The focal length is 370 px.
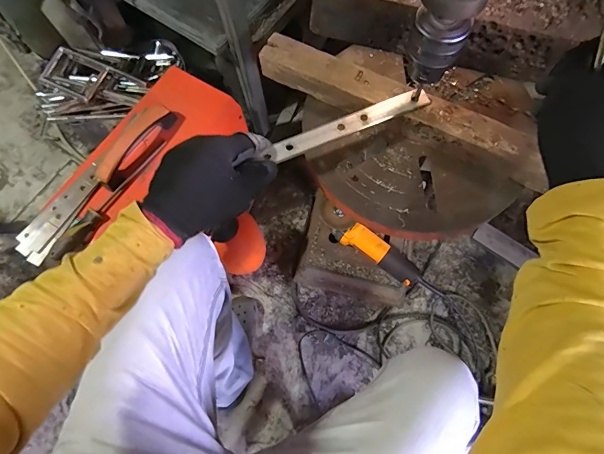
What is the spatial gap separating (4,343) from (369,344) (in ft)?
2.758

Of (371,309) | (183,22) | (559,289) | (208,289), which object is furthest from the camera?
(371,309)

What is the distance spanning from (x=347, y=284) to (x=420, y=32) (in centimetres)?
69.7

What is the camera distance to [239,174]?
0.412 metres

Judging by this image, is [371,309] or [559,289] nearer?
[559,289]

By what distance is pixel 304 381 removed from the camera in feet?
3.184

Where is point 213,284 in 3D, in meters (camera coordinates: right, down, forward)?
(-0.137, 0.088, 0.577)

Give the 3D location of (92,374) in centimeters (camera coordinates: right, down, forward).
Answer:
(-27.2, 19.1, 48.7)

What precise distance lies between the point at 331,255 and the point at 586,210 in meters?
0.695

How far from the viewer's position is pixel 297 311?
1033 mm

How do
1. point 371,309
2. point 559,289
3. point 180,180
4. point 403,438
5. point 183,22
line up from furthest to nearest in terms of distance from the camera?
point 371,309 → point 183,22 → point 403,438 → point 180,180 → point 559,289

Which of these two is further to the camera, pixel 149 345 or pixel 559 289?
pixel 149 345

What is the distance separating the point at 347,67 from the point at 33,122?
52.80 inches

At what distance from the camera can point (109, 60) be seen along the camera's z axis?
3.454 ft

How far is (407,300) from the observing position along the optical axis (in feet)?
3.376

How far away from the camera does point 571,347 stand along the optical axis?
0.250 metres

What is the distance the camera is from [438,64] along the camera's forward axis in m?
0.388

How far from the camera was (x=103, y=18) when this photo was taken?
1.016 meters

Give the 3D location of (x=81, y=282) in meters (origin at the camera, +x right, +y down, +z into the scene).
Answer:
(-0.194, 0.049, 0.330)

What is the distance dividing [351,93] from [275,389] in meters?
0.776

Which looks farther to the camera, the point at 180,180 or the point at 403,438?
the point at 403,438

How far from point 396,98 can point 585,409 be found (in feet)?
1.211

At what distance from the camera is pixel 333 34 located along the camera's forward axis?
1.831ft
